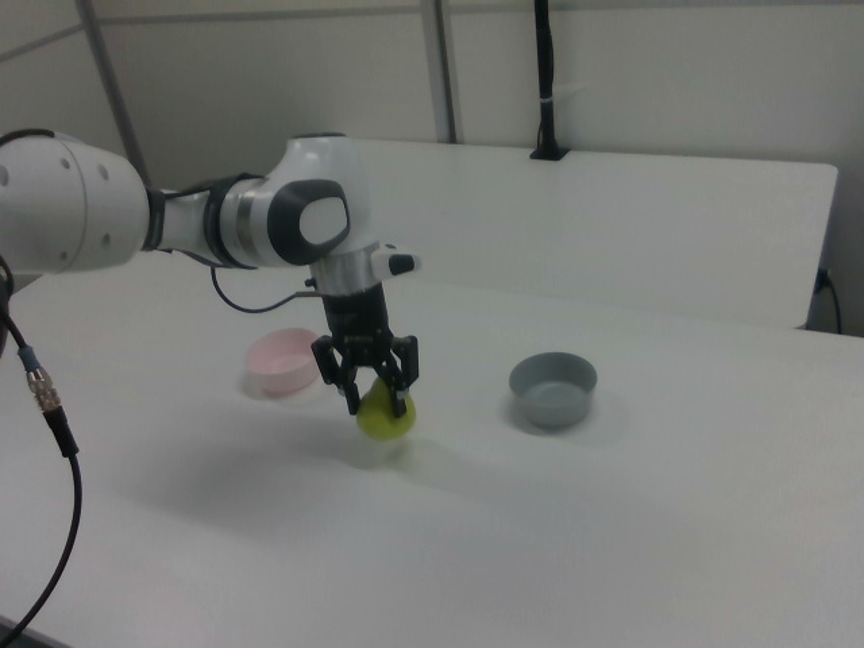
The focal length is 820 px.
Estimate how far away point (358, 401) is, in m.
1.062
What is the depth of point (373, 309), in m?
0.973
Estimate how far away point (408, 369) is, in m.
0.987
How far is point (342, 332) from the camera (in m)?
0.976
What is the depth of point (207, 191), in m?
0.904
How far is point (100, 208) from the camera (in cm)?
65.7
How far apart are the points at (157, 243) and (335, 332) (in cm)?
23.5
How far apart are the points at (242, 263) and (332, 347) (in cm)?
18.3
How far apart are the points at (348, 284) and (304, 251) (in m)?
0.098
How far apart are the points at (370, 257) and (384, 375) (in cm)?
15.1
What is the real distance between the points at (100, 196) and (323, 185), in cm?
27.2
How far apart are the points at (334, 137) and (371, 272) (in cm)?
15.9
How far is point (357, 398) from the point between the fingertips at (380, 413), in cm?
3.7
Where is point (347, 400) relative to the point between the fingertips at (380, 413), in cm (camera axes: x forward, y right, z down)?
-0.1, -4.1, -1.7
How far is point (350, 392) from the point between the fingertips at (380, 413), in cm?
4.7
